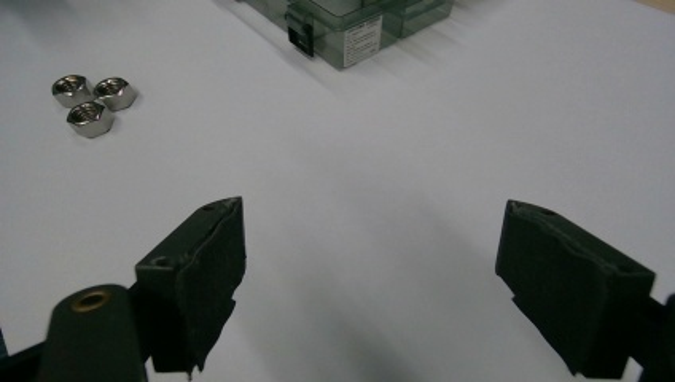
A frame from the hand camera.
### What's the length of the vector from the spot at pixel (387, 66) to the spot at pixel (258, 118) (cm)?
10.2 centimeters.

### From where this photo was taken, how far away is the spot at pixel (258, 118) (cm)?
22.7 centimeters.

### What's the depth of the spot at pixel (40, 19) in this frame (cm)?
31.2 centimeters.

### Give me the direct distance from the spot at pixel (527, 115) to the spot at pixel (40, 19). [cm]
41.5 centimeters.

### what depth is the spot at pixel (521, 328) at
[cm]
14.7 centimeters.

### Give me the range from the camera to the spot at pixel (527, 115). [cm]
21.9 centimeters.

